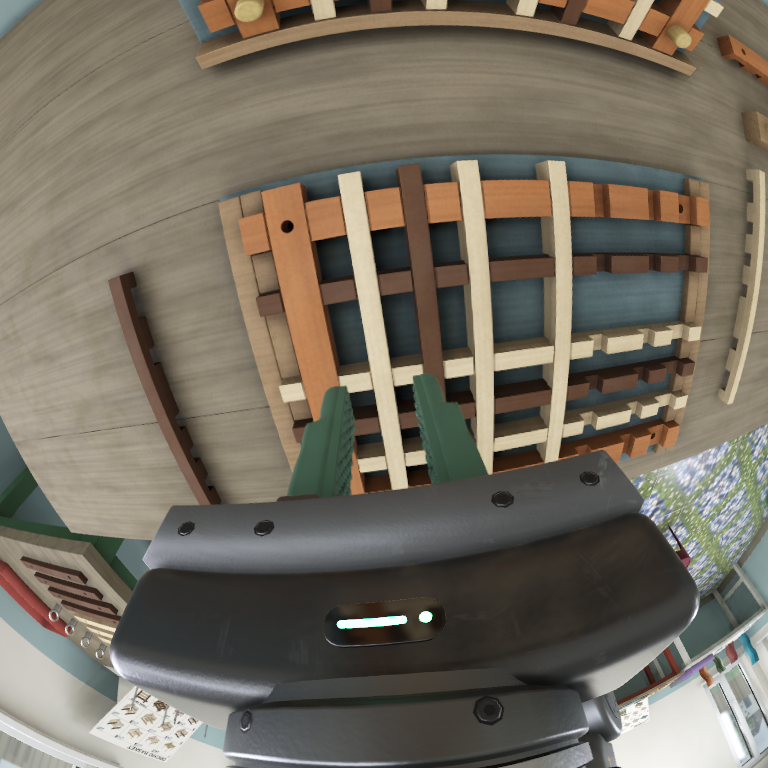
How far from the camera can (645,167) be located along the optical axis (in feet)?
0.572

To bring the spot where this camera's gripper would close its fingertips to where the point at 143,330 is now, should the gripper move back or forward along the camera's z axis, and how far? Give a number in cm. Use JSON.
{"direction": "forward", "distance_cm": 5.2}

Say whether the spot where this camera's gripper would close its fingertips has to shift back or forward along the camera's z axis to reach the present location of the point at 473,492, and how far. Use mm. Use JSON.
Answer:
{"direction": "back", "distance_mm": 93}

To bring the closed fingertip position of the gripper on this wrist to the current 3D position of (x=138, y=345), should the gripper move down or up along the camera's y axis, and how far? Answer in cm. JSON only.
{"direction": "up", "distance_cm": 3.4}

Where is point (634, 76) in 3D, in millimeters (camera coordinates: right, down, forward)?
(189, -232, 149)

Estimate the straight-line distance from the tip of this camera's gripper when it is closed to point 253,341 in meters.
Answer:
0.102

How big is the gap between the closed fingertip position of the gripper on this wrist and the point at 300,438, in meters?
0.095

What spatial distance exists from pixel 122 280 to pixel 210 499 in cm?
19.3

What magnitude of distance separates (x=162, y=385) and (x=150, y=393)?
12 millimetres

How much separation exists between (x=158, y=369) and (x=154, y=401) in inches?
0.95

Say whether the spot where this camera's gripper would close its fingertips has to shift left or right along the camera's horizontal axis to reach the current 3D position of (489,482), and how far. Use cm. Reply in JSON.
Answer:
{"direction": "right", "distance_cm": 2.3}

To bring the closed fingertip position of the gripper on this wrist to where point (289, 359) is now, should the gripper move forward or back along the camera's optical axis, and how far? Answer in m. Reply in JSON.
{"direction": "forward", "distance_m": 0.057}

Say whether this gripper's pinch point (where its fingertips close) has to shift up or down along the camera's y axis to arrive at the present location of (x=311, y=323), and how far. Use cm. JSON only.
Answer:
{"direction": "up", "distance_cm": 4.2}

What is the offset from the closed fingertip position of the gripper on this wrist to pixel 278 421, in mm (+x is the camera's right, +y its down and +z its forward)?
(-73, 19, 76)

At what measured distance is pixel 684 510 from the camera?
1.606 m

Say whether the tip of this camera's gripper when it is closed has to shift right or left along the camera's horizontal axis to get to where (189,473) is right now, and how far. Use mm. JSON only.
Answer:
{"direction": "left", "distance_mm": 160}

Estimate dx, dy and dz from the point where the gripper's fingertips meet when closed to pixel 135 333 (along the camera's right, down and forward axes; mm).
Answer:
(-173, -42, 42)

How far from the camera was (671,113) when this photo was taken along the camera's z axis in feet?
0.520

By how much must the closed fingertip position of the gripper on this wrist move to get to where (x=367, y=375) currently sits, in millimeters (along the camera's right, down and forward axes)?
(-9, -12, 53)

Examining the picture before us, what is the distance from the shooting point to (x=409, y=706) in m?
0.029
